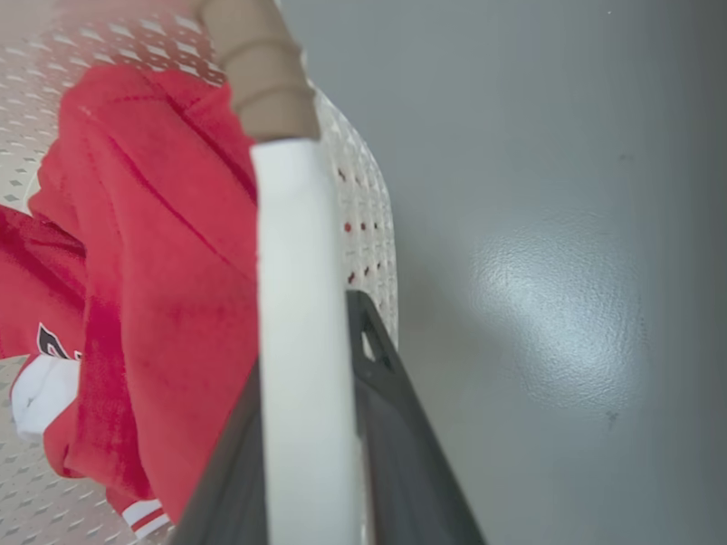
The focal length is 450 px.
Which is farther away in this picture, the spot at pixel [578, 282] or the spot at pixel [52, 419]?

The spot at pixel [578, 282] is further.

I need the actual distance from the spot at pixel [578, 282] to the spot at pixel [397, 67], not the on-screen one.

Estimated: 181 millimeters.

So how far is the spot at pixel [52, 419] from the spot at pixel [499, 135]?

roughly 287 millimeters

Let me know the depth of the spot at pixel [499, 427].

About 286 millimeters.

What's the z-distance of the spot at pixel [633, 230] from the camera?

270 millimeters from the camera.

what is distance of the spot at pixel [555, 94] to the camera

282 millimeters or so.

